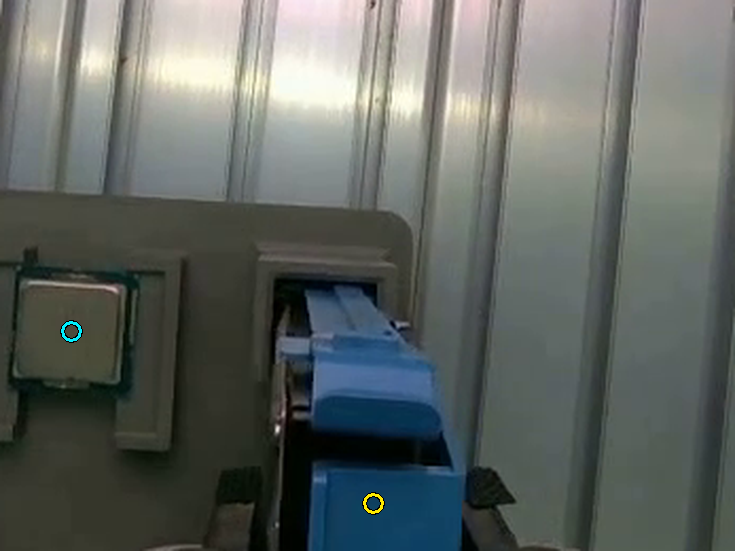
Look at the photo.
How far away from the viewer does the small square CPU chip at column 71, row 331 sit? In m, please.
0.251 m

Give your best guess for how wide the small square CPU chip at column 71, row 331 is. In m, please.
0.033 m

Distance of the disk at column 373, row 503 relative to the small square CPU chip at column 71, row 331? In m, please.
0.159 m

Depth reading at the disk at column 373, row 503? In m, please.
0.113 m

